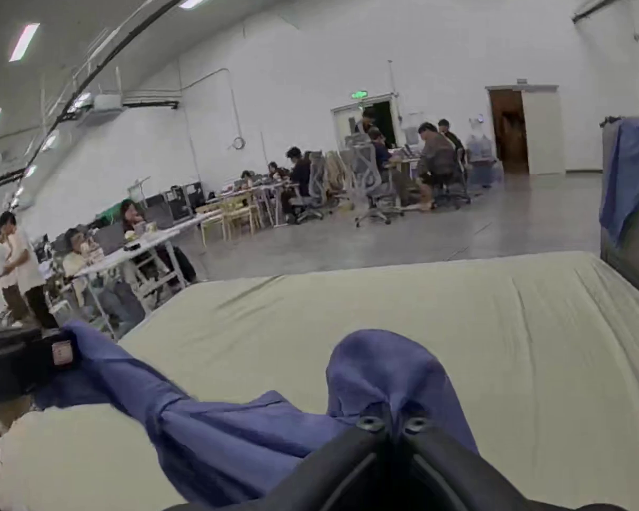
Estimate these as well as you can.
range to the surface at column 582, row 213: 2.70 m.
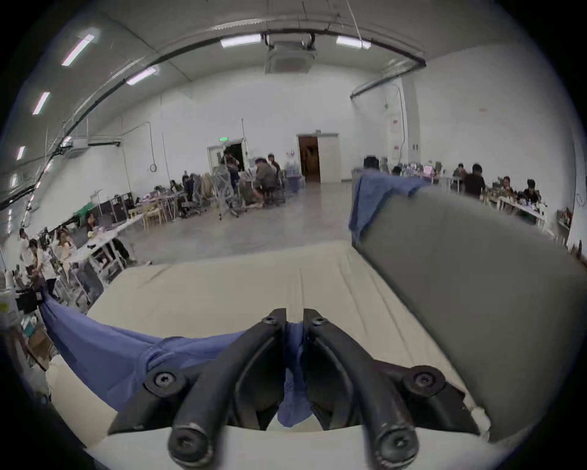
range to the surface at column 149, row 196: 4.33 m.
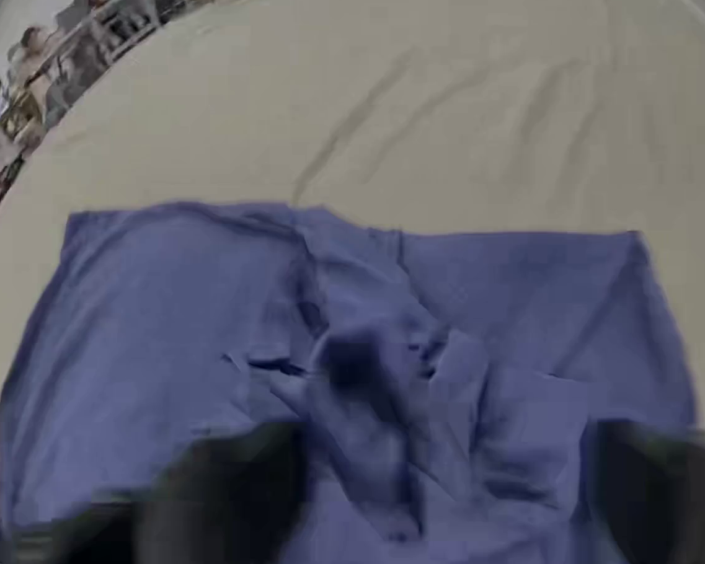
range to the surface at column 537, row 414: 0.15 m.
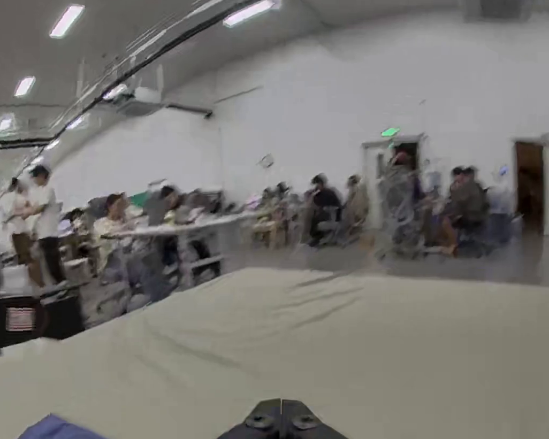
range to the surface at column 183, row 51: 7.41 m.
